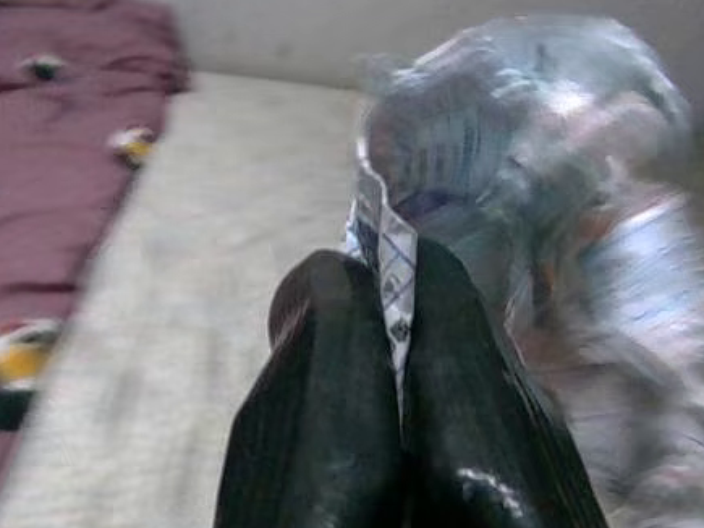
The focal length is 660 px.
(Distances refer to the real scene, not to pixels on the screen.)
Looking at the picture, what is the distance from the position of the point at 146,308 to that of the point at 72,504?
0.237 m

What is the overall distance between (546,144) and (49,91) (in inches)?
41.82

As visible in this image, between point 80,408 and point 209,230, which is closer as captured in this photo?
point 80,408

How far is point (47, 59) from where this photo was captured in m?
1.069

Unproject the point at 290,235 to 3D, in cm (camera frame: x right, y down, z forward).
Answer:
(-8.1, -3.7, 85.1)

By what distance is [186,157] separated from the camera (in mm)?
989

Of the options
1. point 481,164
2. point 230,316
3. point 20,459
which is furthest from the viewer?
point 230,316

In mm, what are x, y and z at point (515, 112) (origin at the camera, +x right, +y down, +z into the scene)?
(30, -28, 120)

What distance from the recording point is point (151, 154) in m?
0.979

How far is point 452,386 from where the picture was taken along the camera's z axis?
6.4 centimetres

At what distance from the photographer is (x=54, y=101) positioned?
0.994 metres

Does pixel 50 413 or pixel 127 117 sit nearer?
pixel 50 413

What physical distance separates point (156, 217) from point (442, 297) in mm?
810

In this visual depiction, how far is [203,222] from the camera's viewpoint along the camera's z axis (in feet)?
2.766

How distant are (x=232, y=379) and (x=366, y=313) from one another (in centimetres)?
57.3

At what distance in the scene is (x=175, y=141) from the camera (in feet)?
3.389

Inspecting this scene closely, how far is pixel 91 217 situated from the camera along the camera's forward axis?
0.784 meters
